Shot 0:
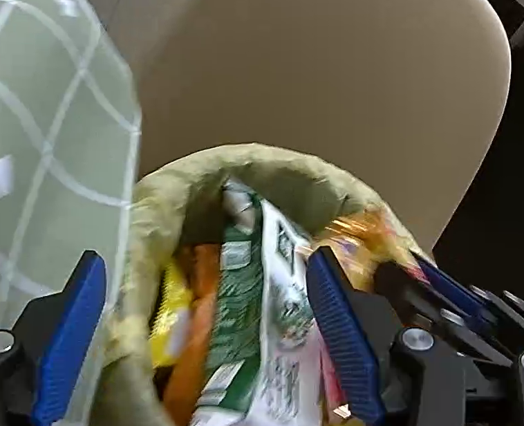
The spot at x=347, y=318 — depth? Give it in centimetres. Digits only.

9.7

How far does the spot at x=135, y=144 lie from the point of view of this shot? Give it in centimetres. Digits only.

20.2

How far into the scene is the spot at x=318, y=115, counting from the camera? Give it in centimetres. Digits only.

45.1

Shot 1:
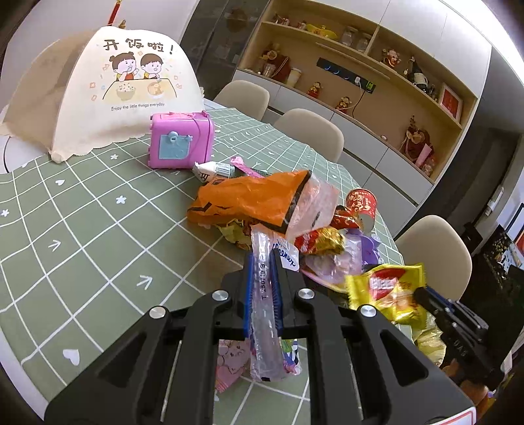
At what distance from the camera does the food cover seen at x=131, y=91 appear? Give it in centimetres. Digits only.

26.8

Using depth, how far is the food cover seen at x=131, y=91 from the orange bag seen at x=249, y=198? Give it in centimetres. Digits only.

33.2

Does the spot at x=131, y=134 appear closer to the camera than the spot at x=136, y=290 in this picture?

no

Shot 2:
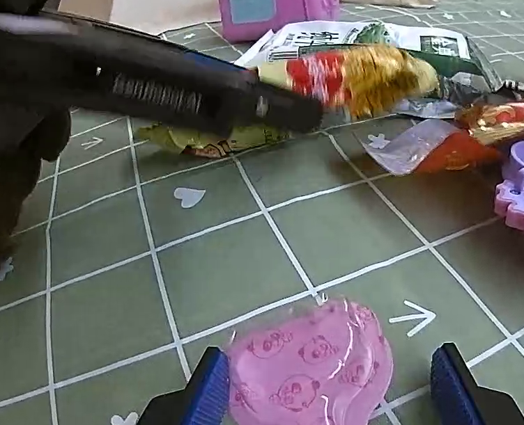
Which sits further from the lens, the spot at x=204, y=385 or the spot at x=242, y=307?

spot at x=242, y=307

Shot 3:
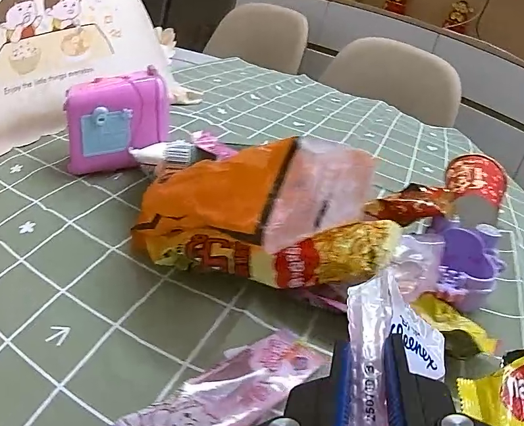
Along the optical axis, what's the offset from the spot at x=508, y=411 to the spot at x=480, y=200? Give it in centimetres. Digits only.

18.8

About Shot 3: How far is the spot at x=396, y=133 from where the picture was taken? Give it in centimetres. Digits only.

60.2

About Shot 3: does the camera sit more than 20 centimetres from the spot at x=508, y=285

yes

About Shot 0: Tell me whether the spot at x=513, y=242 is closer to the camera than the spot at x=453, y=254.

yes

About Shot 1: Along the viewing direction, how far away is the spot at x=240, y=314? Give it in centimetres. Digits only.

7.0

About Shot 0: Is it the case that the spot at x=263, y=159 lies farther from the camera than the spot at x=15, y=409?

yes

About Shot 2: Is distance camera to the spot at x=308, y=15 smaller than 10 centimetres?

no

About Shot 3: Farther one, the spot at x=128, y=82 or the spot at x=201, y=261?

spot at x=128, y=82

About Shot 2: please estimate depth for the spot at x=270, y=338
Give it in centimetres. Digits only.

13.1

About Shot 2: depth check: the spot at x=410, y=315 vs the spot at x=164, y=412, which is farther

spot at x=410, y=315

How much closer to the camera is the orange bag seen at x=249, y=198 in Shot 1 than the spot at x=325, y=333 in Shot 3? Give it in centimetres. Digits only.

7.3

